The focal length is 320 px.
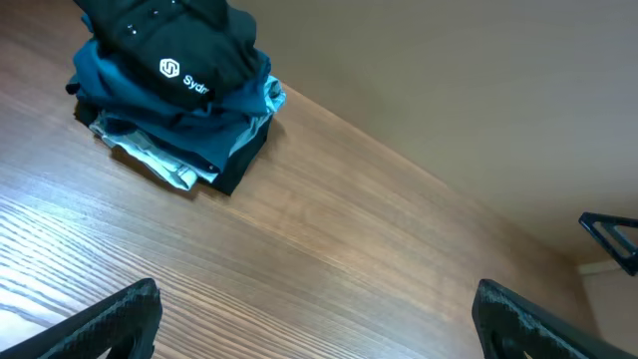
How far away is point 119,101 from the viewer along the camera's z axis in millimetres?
421

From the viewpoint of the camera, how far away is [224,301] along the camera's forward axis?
467mm

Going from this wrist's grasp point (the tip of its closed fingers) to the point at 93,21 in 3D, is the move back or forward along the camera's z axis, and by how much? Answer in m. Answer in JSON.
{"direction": "forward", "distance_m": 0.270}

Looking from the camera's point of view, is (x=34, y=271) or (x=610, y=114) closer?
(x=34, y=271)

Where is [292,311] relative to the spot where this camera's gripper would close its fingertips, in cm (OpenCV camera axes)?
(-4.2, 17.3, 41.2)

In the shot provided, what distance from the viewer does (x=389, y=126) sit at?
79.8 centimetres

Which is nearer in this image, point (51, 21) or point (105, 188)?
point (105, 188)

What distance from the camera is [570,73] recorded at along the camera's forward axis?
591mm

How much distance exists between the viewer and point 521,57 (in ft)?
1.943

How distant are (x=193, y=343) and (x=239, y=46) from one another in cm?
41.5

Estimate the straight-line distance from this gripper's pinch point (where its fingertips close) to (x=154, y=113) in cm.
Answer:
43.0

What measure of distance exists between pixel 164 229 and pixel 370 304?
0.369 metres

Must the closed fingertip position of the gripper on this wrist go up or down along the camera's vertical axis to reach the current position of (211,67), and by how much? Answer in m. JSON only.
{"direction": "up", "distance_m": 0.177}

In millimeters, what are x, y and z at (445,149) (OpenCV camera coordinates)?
(312, -78, 805)

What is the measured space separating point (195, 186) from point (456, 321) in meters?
0.571

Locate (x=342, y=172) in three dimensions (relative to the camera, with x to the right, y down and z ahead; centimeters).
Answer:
(5.0, -1.8, 71.8)

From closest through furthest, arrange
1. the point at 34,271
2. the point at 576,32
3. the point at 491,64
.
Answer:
the point at 34,271 < the point at 576,32 < the point at 491,64

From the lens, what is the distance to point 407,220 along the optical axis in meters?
0.738

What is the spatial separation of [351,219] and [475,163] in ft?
1.251

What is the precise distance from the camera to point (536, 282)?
0.865m

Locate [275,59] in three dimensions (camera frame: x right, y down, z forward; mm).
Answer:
(-100, -276, 737)

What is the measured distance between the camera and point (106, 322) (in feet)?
0.235

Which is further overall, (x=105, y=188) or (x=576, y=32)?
(x=576, y=32)

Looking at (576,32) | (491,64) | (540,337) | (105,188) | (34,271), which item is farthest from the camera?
(491,64)

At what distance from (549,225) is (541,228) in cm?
2.5

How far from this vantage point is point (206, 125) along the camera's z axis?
0.491 m

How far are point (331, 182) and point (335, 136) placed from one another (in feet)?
0.453
